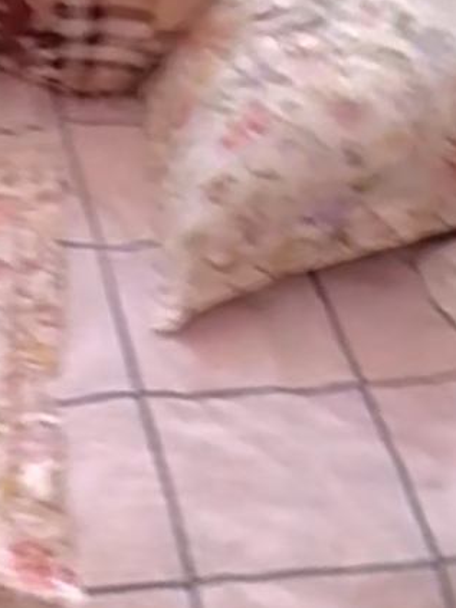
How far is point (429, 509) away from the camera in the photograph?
71.2 centimetres

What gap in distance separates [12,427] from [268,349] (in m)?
0.188

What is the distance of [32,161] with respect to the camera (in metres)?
0.900

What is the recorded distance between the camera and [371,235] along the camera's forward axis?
0.776m

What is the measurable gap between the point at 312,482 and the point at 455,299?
0.659 feet

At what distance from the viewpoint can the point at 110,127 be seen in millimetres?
933

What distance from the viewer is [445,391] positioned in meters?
0.762

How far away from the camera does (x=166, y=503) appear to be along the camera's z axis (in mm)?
702

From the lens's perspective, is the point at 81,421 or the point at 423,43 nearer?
the point at 81,421

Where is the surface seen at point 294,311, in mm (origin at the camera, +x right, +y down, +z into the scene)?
(49, 5, 787)

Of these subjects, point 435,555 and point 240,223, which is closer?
point 435,555

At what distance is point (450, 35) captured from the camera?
0.826 meters

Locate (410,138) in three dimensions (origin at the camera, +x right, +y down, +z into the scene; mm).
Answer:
(132, -120, 768)

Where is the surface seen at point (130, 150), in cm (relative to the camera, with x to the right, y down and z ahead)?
(-8.3, -13.2, 92.5)

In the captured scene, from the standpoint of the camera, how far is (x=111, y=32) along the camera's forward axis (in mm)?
885

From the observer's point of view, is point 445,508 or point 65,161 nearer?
point 445,508

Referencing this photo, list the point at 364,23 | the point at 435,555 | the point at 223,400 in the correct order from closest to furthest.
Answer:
1. the point at 435,555
2. the point at 223,400
3. the point at 364,23

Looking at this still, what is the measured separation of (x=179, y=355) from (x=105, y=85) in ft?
0.924

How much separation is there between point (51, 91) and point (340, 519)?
47.7 cm

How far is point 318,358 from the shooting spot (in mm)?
773

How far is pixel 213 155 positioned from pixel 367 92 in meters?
0.124

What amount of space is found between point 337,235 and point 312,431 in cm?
14.5

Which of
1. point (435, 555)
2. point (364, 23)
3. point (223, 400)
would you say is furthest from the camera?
point (364, 23)
